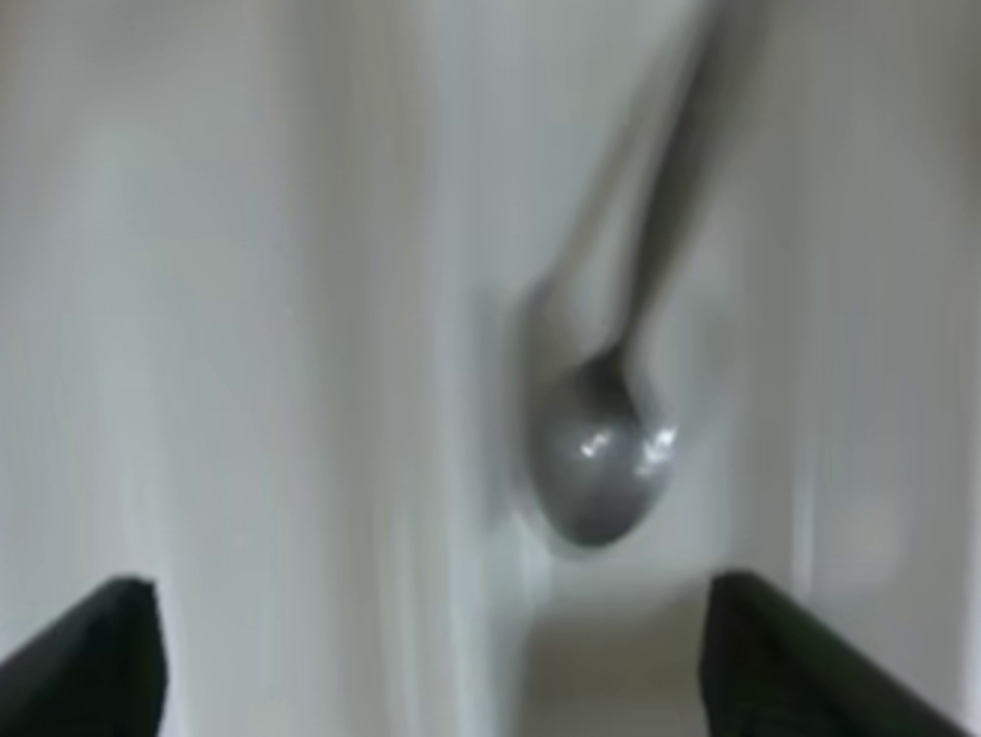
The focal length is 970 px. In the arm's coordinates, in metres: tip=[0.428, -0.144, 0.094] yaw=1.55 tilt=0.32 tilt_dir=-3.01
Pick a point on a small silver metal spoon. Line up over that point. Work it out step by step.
Small silver metal spoon: at (603, 416)
Going straight down, the gripper lands at: (462, 383)
Gap right in the picture ~ 0.028 m
Gap up in the picture ~ -0.006 m
Picture right, in the arm's axes = (cos(yaw), sin(yaw)) = (cos(1.55), sin(1.55)) = (0.021, 1.000)
Picture up, in the arm's axes = (-sin(yaw), cos(yaw)) = (-1.000, 0.021)
Move = gap right * picture right + gap up * picture up = 0.028 * (0.021, 1.000) + (-0.006) * (-1.000, 0.021) = (0.007, 0.028) m
Goal = tip + move = (0.428, -0.144) + (0.007, 0.028) = (0.435, -0.116) m
Length of the move = sqrt(0.007**2 + 0.028**2) = 0.029 m
Lined up already (within 0.02 m)? 0.029 >= 0.02, so no
